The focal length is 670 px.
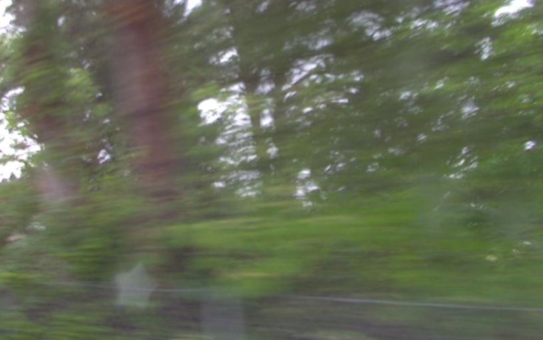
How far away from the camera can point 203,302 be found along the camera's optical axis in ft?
12.2

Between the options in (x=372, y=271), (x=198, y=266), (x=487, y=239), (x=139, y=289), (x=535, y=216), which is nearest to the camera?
(x=535, y=216)

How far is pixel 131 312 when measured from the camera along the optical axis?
4.71 meters

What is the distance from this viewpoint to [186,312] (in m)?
3.99

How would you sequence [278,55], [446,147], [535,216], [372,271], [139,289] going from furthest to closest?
[139,289]
[372,271]
[446,147]
[535,216]
[278,55]

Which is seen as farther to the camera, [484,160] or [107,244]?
[107,244]

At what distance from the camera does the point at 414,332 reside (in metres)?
3.87

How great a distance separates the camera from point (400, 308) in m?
3.14

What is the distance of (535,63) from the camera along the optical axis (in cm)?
308

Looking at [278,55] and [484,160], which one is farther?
[484,160]

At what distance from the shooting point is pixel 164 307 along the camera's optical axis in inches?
153

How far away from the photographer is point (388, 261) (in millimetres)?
3740

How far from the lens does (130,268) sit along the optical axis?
416 cm

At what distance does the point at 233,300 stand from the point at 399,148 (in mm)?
1271

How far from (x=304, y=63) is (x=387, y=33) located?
0.30 m

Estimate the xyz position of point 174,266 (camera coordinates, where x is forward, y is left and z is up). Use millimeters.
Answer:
(3631, 535, -520)

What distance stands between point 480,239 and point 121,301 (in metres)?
2.42

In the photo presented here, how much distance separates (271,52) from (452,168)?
3.61ft

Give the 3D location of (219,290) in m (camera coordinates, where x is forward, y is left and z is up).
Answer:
(3.79, 0.30, -0.67)

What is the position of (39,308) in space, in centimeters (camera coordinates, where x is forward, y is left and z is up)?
(460, 168, -97)

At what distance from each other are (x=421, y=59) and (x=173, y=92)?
1966mm

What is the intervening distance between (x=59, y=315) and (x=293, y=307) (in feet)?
6.70

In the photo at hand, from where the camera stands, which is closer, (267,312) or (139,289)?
(267,312)
